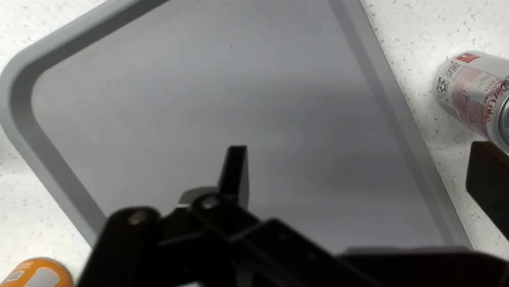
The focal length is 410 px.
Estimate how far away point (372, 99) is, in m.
0.352
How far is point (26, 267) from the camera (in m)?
0.377
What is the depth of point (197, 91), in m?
0.347
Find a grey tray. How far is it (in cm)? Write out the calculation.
Location: (226, 57)
Opposite edges: (68, 215), (389, 68)
Span in the image = √((389 − 68)² + (215 − 68)²) = 353 px
Physical span ≈ 30.2 cm
Depth = focal length × physical span ÷ span in the image = 410 × 30.2 ÷ 353 = 35.1 cm
